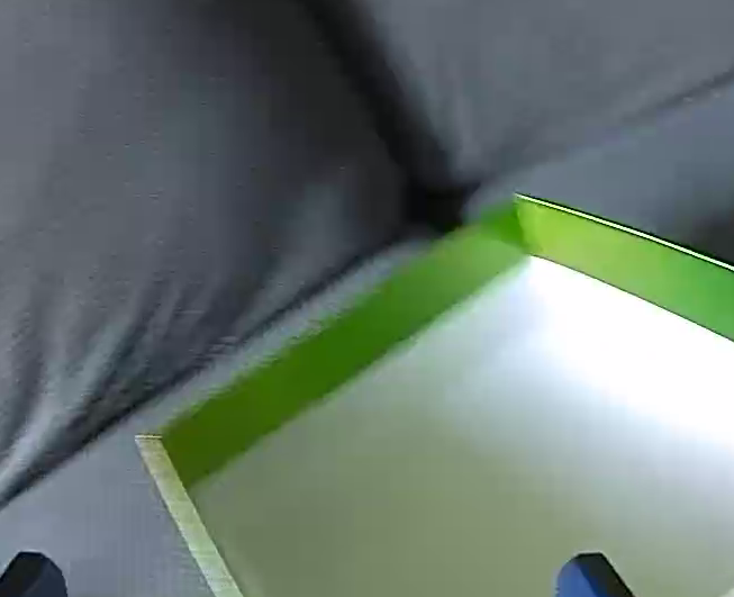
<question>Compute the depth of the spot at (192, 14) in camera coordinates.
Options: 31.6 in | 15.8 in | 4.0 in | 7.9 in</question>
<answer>15.8 in</answer>
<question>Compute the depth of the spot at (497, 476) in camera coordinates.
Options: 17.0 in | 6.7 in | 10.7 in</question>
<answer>10.7 in</answer>
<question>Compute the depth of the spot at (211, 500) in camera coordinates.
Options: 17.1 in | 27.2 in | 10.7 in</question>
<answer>10.7 in</answer>
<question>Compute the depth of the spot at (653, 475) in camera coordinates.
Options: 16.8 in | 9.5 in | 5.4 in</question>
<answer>9.5 in</answer>
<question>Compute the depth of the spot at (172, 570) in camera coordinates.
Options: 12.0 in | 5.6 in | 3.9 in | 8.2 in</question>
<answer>12.0 in</answer>
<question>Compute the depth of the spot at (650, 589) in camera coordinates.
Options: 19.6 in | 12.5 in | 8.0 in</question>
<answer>8.0 in</answer>
